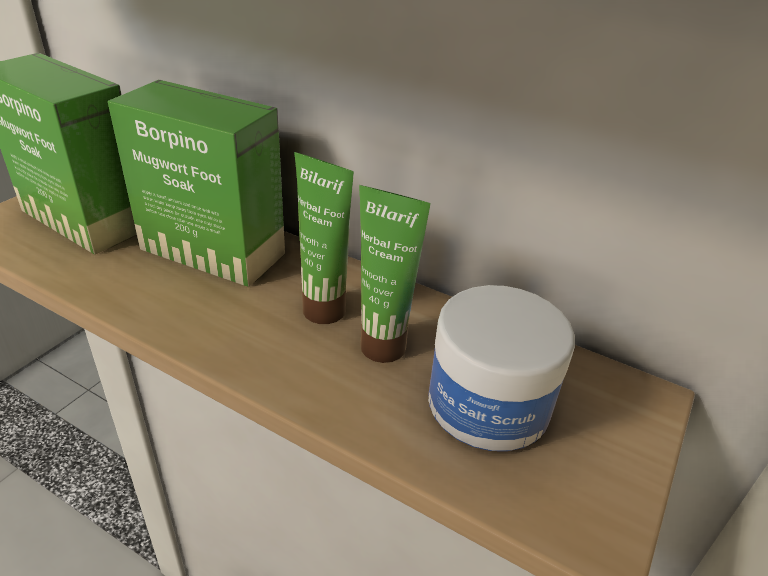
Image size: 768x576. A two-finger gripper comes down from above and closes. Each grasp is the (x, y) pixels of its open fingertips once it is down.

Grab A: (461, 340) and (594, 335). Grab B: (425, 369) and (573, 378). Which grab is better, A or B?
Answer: B

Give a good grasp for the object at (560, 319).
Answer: [[427, 345], [571, 381]]

